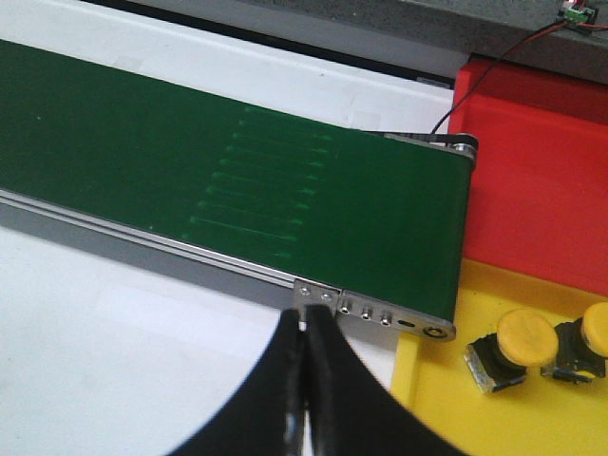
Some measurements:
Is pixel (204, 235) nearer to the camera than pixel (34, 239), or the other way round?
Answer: Pixel (204, 235).
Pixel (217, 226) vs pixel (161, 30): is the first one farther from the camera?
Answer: No.
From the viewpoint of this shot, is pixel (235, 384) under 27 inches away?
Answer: Yes.
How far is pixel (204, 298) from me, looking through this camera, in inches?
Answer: Approx. 15.3 inches.
